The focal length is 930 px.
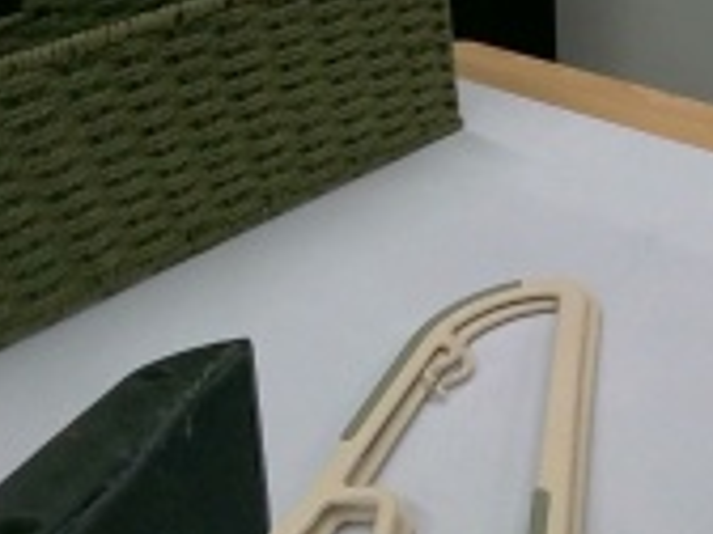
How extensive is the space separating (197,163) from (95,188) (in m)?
0.050

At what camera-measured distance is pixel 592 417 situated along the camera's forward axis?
1.115 ft

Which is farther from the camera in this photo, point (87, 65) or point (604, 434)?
point (87, 65)

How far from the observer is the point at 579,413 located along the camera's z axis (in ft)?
1.105

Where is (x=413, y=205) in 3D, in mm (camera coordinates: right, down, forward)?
(33, -33, 509)

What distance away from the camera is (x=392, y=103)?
54.2 cm

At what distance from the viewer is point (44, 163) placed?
17.48 inches

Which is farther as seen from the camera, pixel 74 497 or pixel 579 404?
pixel 579 404

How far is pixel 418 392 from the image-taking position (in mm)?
369

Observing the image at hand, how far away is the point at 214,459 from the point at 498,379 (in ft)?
0.959

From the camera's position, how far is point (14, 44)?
0.689m

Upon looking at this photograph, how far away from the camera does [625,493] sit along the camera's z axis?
30.3 centimetres

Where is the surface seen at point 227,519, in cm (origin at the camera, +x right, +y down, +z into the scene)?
(-1.2, 2.4, 9.1)

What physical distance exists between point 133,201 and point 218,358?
1.284 feet

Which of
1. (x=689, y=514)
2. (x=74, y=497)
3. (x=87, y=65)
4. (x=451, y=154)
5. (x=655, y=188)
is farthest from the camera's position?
(x=451, y=154)

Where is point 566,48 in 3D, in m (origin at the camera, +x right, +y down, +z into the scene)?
(0.426, -0.443, 1.848)

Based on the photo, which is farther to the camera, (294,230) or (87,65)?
(294,230)

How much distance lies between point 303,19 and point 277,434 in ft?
0.744

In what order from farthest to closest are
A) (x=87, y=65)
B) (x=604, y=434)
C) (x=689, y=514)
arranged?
(x=87, y=65), (x=604, y=434), (x=689, y=514)

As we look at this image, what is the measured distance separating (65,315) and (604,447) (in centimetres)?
26.9

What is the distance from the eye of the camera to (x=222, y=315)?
1.471 ft

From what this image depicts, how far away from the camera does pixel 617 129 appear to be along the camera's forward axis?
1.782ft

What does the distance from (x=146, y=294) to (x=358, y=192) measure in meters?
0.128
